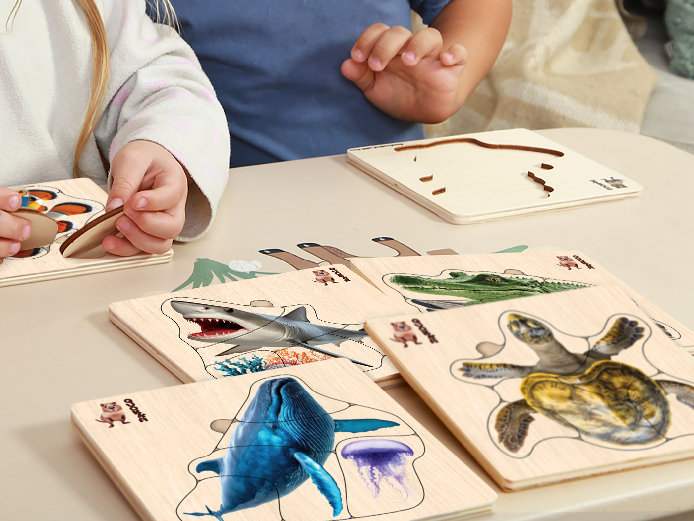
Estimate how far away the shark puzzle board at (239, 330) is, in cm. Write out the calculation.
Edge pixels: (109, 312), (405, 310)
Physical span ≈ 16.2 cm
Span in pixels = √((405 - 109)² + (312 - 310)²) = 296 px
Focal length ≈ 2550 px
Depth = focal length · physical span / span in pixels = 2550 · 16.2 / 296 = 139.6 cm
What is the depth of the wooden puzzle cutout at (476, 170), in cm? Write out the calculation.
Edge pixels: (348, 152), (642, 189)
Physical span ≈ 19.0 cm
Span in pixels = √((642 - 348)² + (189 - 152)²) = 296 px
Depth = focal length · physical span / span in pixels = 2550 · 19.0 / 296 = 163.7 cm
